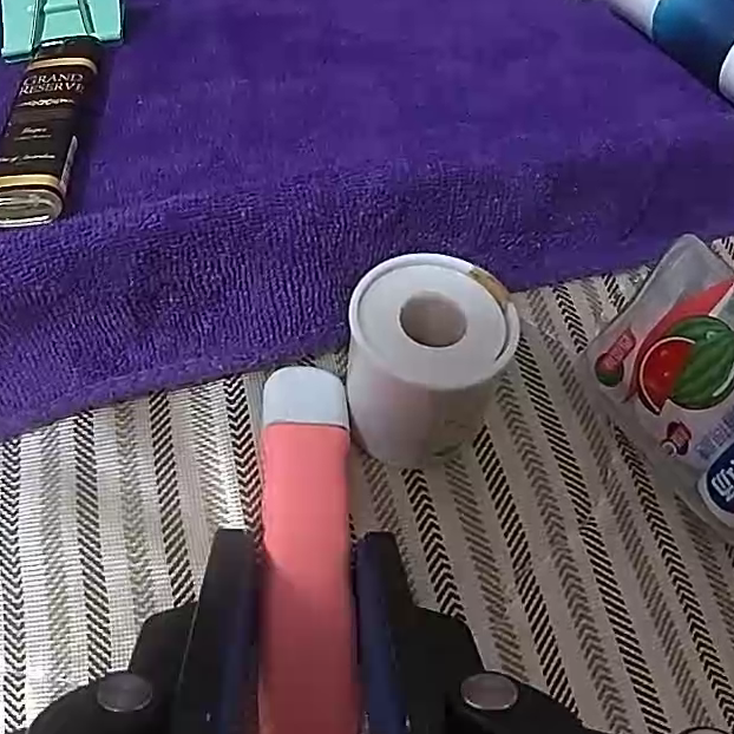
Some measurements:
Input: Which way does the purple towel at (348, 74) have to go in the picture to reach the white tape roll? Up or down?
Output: down
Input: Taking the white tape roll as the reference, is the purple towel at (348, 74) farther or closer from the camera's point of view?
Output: farther
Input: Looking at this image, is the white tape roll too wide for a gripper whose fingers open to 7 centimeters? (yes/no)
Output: no
